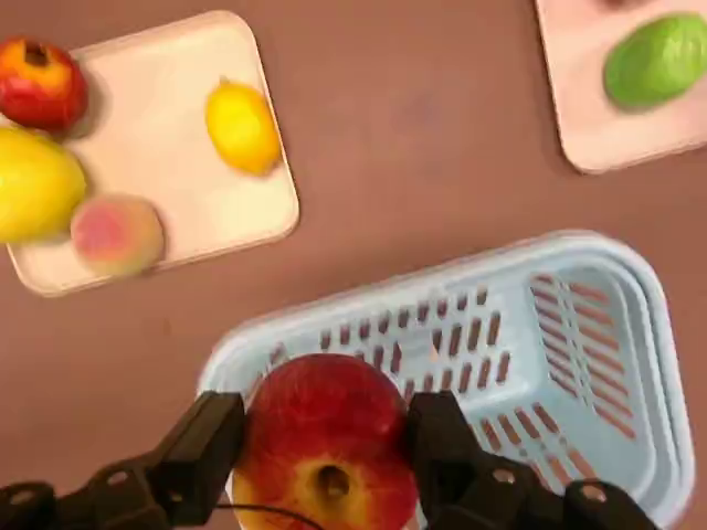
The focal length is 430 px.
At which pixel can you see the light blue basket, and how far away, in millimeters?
[574, 332], 375 millimeters

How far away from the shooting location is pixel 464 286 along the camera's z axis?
0.900 feet

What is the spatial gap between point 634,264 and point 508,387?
0.241 m

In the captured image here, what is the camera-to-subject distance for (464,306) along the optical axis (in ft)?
1.496

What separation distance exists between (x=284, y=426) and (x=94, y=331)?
1.405 feet

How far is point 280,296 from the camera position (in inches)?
17.91

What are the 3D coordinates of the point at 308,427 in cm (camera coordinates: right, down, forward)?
(-1.4, 4.5, 12.2)

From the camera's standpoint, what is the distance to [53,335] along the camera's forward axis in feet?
1.513

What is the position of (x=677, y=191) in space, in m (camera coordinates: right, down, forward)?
(0.332, -0.081, 0.438)

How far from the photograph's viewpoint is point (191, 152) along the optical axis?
0.430 m

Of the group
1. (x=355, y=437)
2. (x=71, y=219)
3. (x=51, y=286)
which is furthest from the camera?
(x=51, y=286)

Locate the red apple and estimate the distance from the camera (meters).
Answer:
(322, 436), 0.121 meters

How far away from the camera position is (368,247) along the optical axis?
0.447m

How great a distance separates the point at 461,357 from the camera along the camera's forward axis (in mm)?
465

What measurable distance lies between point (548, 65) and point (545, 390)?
332 mm

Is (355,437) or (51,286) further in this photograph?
(51,286)

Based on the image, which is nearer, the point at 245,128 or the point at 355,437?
the point at 355,437

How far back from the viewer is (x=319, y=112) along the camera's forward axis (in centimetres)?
42.4

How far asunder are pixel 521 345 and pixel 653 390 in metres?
0.170
